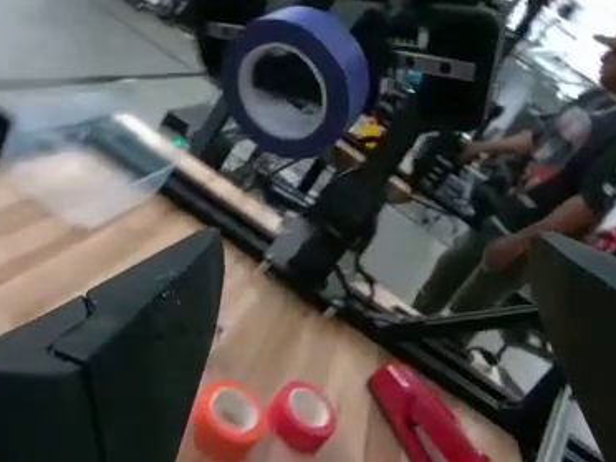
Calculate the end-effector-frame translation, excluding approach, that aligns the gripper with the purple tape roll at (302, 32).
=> left: 2.2cm and up: 3.4cm
